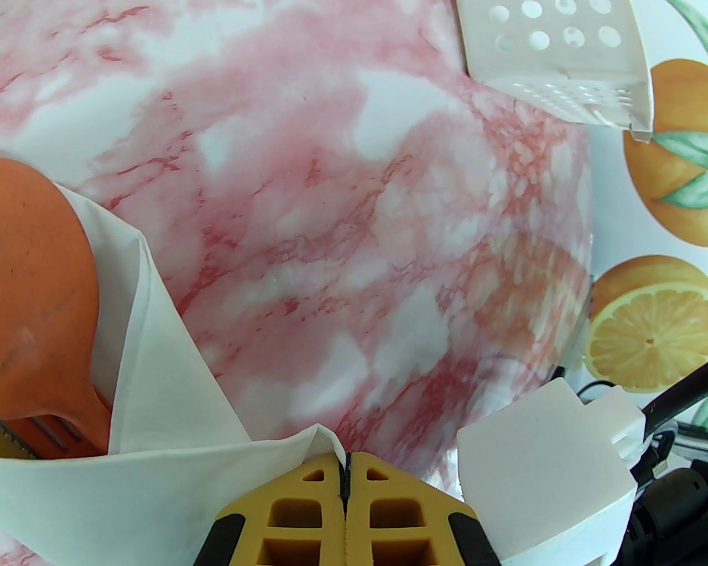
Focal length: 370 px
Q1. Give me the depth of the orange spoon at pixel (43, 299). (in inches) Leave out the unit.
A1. 1.9

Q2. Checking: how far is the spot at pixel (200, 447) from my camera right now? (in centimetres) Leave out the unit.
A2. 7.4

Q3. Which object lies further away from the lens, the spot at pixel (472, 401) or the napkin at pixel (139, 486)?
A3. spot at pixel (472, 401)

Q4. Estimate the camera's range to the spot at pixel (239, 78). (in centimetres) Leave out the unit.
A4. 7.4

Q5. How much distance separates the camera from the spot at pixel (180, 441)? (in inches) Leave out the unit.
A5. 2.9

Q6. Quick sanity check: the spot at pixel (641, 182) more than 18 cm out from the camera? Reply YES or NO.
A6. YES.

